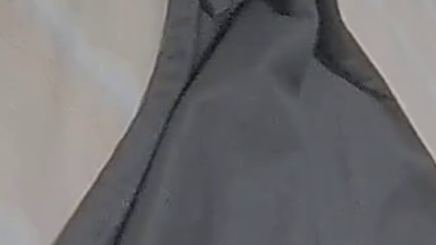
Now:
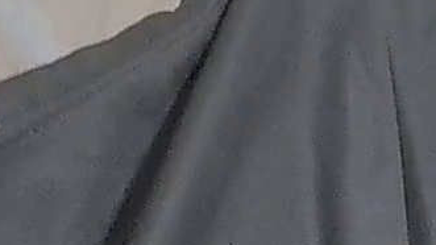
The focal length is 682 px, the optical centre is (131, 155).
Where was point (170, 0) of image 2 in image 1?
out of view
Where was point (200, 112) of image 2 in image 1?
out of view
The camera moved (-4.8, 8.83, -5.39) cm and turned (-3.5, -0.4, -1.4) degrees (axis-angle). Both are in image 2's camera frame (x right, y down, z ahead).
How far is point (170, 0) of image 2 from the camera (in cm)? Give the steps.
Same point in image 1: out of view, so can't triangulate
Depth by eye ≈ 24.0 cm
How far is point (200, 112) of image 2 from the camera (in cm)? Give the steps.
Same point in image 1: out of view, so can't triangulate
Depth by eye ≈ 22.1 cm
